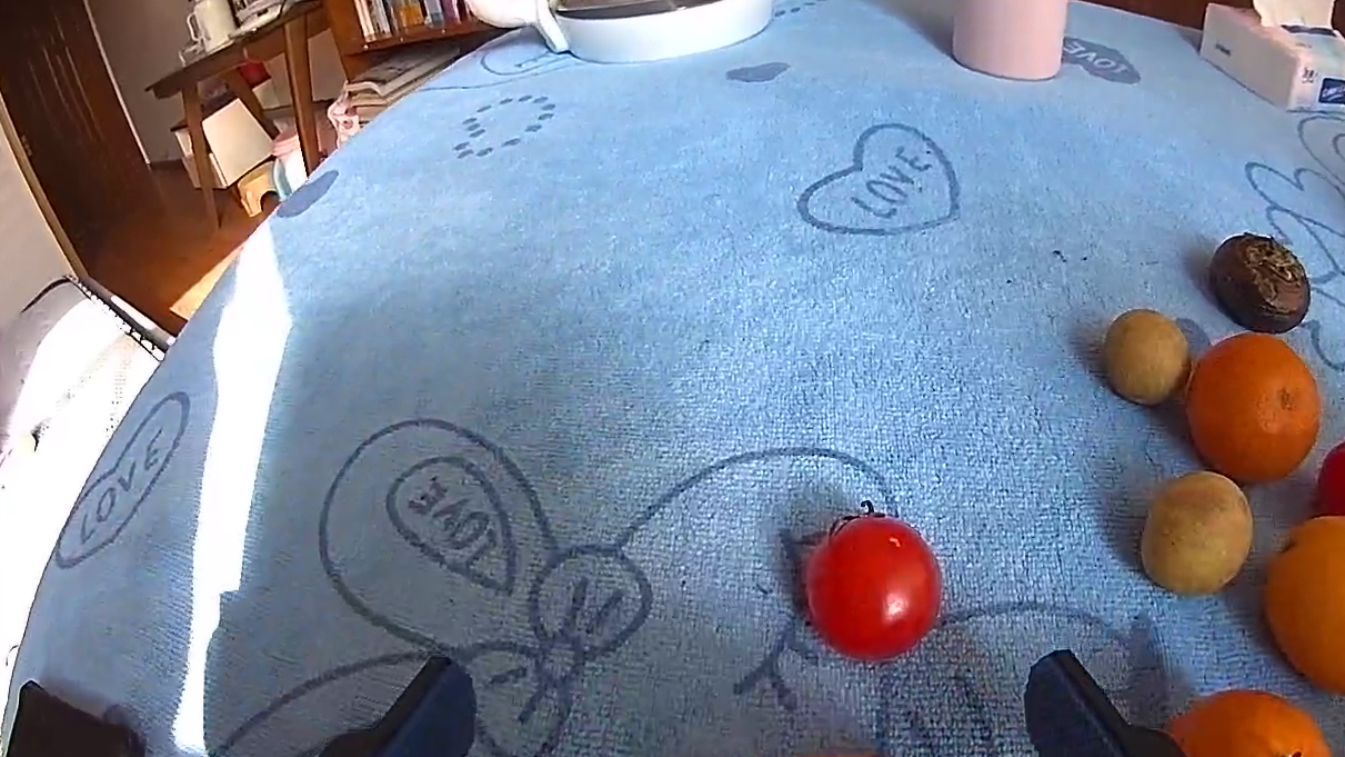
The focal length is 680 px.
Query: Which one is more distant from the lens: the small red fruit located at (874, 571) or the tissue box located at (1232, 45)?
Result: the tissue box
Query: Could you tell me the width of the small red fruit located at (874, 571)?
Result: approximately 2.6 cm
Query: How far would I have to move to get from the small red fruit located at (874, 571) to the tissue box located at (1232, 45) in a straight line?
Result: approximately 48.6 cm
